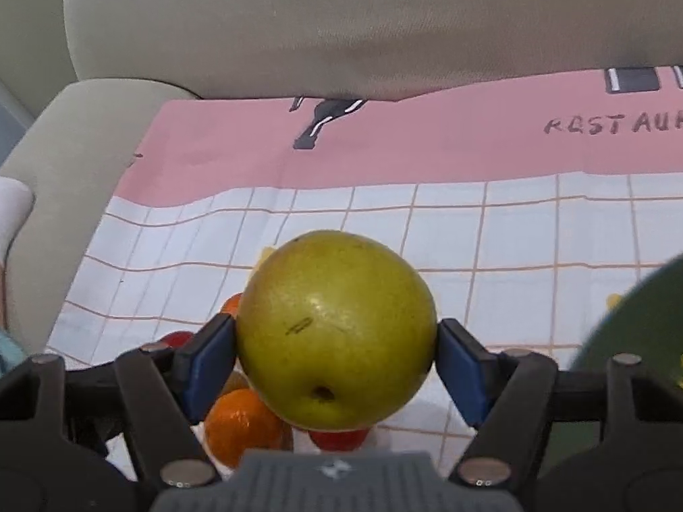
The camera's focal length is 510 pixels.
Query: Could you tell me whether the yellow fruit near (335, 318) would fit into a gap 0.099 metres wide? True or false?
Result: True.
